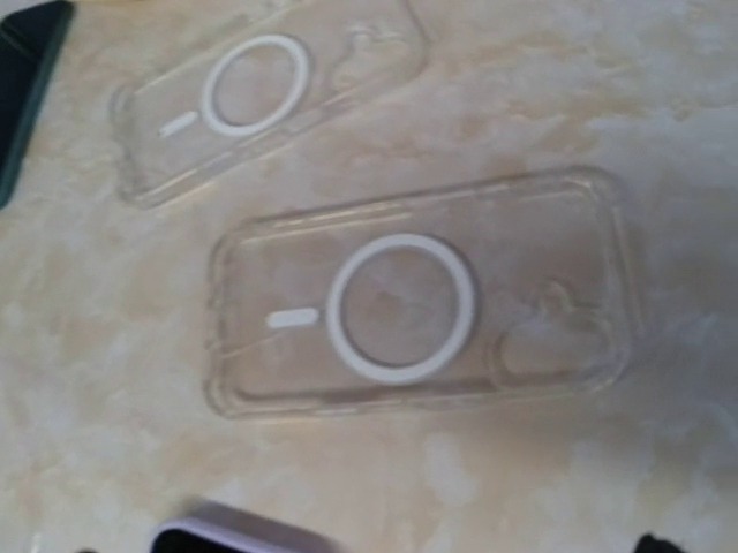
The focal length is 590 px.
I need the actual distance from the point at column 717, row 362 to the point at column 611, row 133, not the on-screen one.
9.0 cm
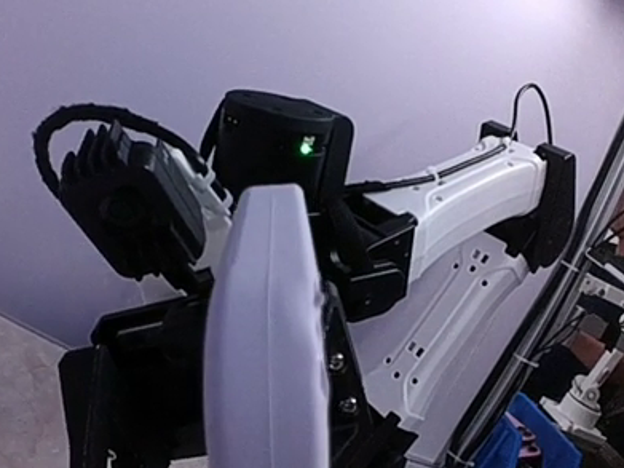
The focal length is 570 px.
I need the actual distance from the point at column 78, row 262 to the point at column 364, row 26, not the on-screen one.
46.4 cm
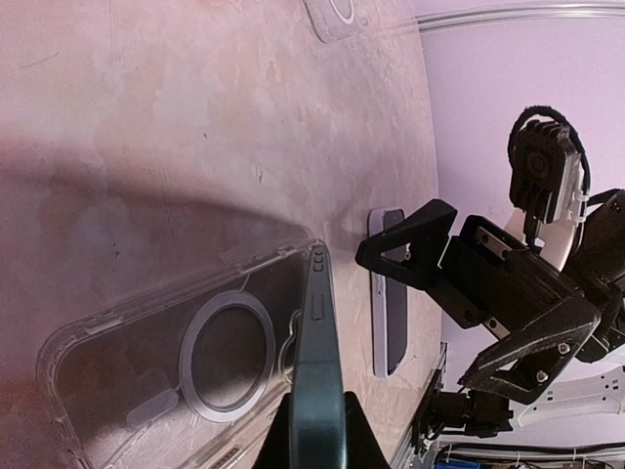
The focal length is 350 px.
I need the actual distance from the point at column 145, row 440 to the point at column 480, row 264, not the on-screen one.
21.4 cm
